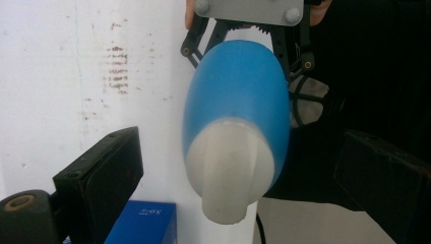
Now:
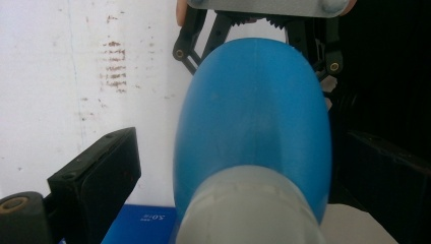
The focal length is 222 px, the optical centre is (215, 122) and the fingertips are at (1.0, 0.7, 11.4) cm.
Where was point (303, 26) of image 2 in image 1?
[283, 33]
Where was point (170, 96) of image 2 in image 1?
[168, 97]
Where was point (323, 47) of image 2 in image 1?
[299, 49]
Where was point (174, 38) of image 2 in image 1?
[175, 43]
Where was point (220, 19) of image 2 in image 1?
[219, 25]
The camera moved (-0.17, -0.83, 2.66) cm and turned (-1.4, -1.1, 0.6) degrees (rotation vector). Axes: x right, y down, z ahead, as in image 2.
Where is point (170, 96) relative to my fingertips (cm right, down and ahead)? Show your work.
In image 1: (168, 97)
Lens distortion: small
With the camera's turn undone = (168, 97) rotated by (1.4, 1.1, -0.6) degrees = (172, 92)
Disparity in y = 92 - 96 = -4 px, too small to triangulate
Depth by eye: about 34.9 cm
Right of the camera: about -7.2 cm
Down from the camera: about -4.2 cm
From the fingertips = (right, down, depth) - fingertips = (-7.2, -4.2, 34.9) - (1.0, 0.7, 11.4) = (-8.2, -4.9, 23.5) cm
Is that point where the fingertips would close? no
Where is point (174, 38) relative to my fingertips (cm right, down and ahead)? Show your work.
In image 1: (175, 43)
Lens distortion: small
With the camera's turn undone = (175, 43) rotated by (1.4, 1.1, -0.6) degrees = (178, 38)
Disparity in x = 178 - 174 = 4 px, too small to triangulate
Depth by eye: about 33.2 cm
Right of the camera: about -6.3 cm
Down from the camera: about -12.7 cm
From the fingertips = (right, down, depth) - fingertips = (-6.3, -12.7, 33.2) - (1.0, 0.7, 11.4) = (-7.3, -13.4, 21.8) cm
Is that point where the fingertips would close? no
